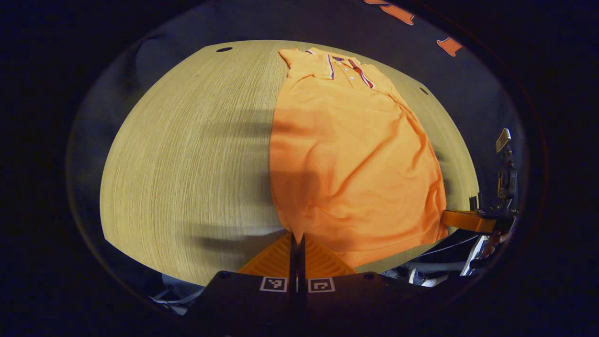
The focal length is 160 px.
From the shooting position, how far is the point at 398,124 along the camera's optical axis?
0.242 metres

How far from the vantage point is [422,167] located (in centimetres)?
21.9

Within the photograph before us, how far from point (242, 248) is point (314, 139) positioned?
16.7 cm

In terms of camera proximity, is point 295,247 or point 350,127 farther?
point 350,127

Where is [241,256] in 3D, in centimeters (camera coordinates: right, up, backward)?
(-5.9, -10.2, -12.5)

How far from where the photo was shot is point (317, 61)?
0.298m

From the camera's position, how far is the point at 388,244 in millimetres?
155

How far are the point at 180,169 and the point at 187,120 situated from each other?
0.089 m

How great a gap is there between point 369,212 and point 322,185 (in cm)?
7.4

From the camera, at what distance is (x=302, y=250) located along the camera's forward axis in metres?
0.111

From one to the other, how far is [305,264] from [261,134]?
0.544 feet

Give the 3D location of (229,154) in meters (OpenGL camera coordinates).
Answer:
(-0.082, 0.019, -0.165)

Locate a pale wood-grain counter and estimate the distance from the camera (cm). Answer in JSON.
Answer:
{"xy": [182, 155], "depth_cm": 15.1}

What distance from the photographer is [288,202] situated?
15.6cm

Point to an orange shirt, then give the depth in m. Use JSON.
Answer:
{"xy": [355, 160], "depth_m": 0.192}

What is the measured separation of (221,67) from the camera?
0.805ft

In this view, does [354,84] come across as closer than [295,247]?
No

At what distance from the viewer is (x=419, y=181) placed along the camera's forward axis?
208 millimetres

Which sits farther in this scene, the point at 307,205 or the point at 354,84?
the point at 354,84
